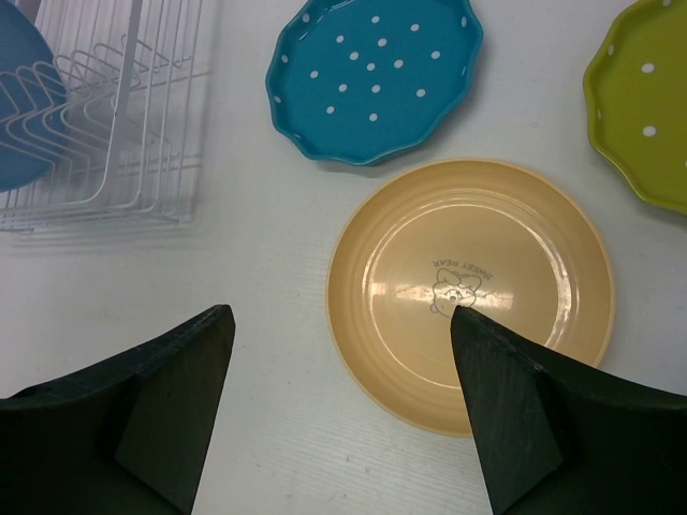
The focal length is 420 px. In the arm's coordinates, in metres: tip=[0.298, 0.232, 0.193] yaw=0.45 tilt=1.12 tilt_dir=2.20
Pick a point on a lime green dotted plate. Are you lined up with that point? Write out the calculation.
Lime green dotted plate: at (644, 97)
Where the gripper would land if lowered vertically: (431, 335)
Gap right in the picture: about 0.159 m
Gap up in the picture: about 0.162 m
Picture right, in the arm's axes = (cos(yaw), sin(yaw)) = (cos(0.45), sin(0.45)) = (0.900, 0.435)
Picture up, in the arm's axes = (-sin(yaw), cos(yaw)) = (-0.435, 0.900)
Move = gap right * picture right + gap up * picture up = 0.159 * (0.900, 0.435) + 0.162 * (-0.435, 0.900) = (0.073, 0.215) m
Goal = tip + move = (0.298, 0.232) + (0.073, 0.215) = (0.371, 0.447) m
Length of the move = sqrt(0.073^2 + 0.215^2) = 0.227 m
Lined up (within 0.02 m)? 0.227 >= 0.02, so no
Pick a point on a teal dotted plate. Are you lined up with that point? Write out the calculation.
Teal dotted plate: at (376, 75)
Where the gripper would land if lowered vertically: (431, 335)
Gap right in the picture: about -0.035 m
Gap up in the picture: about 0.228 m
Picture right, in the arm's axes = (cos(yaw), sin(yaw)) = (cos(0.45), sin(0.45)) = (0.900, 0.435)
Picture up, in the arm's axes = (-sin(yaw), cos(yaw)) = (-0.435, 0.900)
Move = gap right * picture right + gap up * picture up = -0.035 * (0.900, 0.435) + 0.228 * (-0.435, 0.900) = (-0.131, 0.190) m
Goal = tip + move = (0.298, 0.232) + (-0.131, 0.190) = (0.167, 0.422) m
Length of the move = sqrt((-0.131)^2 + 0.190^2) = 0.231 m
Lined up (within 0.02 m)? 0.231 >= 0.02, so no
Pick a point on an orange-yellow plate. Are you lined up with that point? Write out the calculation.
Orange-yellow plate: at (472, 291)
Where the gripper would land if lowered vertically: (431, 335)
Gap right in the picture: about 0.032 m
Gap up in the picture: about 0.032 m
Picture right, in the arm's axes = (cos(yaw), sin(yaw)) = (cos(0.45), sin(0.45)) = (0.900, 0.435)
Picture up, in the arm's axes = (-sin(yaw), cos(yaw)) = (-0.435, 0.900)
Move = gap right * picture right + gap up * picture up = 0.032 * (0.900, 0.435) + 0.032 * (-0.435, 0.900) = (0.015, 0.043) m
Goal = tip + move = (0.298, 0.232) + (0.015, 0.043) = (0.313, 0.275) m
Length of the move = sqrt(0.015^2 + 0.043^2) = 0.046 m
Lined up (within 0.02 m)? 0.046 >= 0.02, so no
